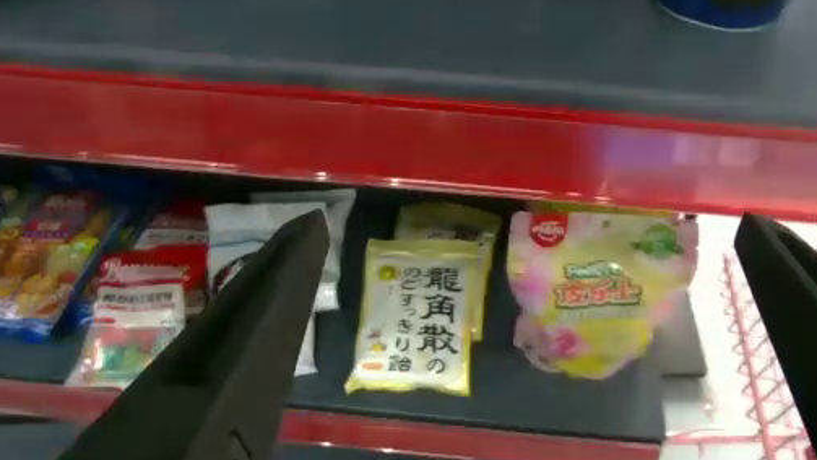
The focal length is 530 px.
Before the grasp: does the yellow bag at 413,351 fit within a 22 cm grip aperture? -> Yes.
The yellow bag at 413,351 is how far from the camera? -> ~58.4 cm.
